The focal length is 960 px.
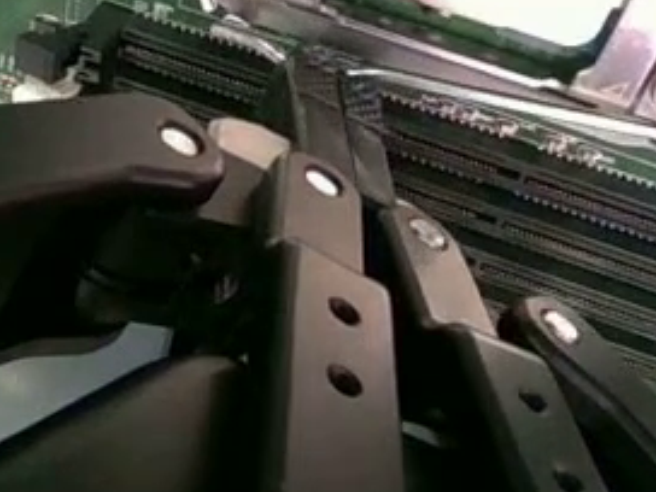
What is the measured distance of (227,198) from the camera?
112 mm

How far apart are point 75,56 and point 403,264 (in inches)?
2.76

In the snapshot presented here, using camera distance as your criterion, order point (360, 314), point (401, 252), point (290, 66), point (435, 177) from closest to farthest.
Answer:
point (360, 314) < point (401, 252) < point (290, 66) < point (435, 177)

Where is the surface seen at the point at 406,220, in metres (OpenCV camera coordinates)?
(0.010, -0.003, 0.124)

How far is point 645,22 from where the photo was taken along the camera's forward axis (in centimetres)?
13.6

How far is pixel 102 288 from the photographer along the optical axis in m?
0.106

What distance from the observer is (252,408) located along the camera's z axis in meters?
0.082

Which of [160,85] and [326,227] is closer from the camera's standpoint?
[326,227]

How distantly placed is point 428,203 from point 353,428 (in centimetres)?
9.4

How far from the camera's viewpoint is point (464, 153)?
0.162m

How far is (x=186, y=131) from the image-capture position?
0.111 m

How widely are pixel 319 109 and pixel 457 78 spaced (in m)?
0.029

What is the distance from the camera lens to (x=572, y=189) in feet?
0.535

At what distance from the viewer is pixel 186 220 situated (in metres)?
0.106

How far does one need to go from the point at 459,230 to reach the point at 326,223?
68 millimetres

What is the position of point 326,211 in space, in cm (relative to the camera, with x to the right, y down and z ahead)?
(0.0, -0.4, 11.1)

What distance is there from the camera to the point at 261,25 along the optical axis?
15.2 centimetres

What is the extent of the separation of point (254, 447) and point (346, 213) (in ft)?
0.139

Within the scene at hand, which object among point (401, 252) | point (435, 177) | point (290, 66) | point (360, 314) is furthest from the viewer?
point (435, 177)

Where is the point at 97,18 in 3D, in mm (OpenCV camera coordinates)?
(-38, -38, 155)

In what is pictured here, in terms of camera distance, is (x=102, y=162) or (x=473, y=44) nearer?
(x=102, y=162)

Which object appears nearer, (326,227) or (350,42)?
(326,227)
